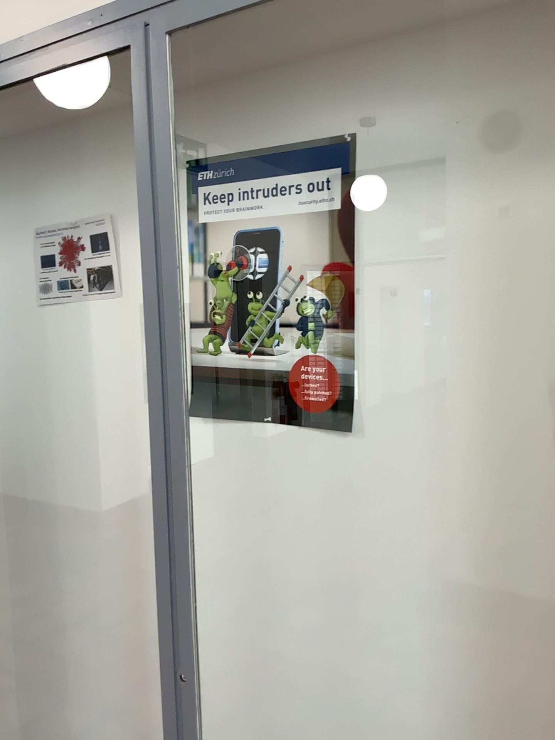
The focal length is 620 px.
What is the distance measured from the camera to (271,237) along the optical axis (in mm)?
1326

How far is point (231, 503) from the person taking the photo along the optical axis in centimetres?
144

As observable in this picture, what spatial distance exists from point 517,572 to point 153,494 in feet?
2.22

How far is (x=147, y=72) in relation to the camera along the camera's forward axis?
0.96 m

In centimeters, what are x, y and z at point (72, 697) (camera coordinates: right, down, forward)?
(-59, 97, 178)

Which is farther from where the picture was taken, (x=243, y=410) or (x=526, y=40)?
(x=243, y=410)

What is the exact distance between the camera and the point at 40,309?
173 cm

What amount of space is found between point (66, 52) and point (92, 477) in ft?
3.45

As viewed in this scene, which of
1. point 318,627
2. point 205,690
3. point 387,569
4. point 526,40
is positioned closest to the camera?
point 526,40

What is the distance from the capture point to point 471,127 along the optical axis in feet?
3.60

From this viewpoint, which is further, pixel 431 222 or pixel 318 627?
pixel 318 627

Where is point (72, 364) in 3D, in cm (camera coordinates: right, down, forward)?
(-55, 1, 167)

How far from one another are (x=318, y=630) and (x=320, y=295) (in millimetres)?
732

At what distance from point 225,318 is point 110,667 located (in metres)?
1.04

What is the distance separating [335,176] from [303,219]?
0.36ft

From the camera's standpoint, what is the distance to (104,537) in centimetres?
167

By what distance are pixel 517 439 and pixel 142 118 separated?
85 centimetres

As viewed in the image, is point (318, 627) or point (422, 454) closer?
point (422, 454)

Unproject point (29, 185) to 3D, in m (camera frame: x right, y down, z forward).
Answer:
(-0.68, -0.49, 1.70)

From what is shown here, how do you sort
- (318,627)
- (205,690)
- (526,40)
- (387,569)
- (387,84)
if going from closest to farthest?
(526,40)
(387,84)
(387,569)
(318,627)
(205,690)

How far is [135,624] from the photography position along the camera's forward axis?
1.64 m

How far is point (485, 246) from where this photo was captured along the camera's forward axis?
1.10 metres

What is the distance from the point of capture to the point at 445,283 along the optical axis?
115cm
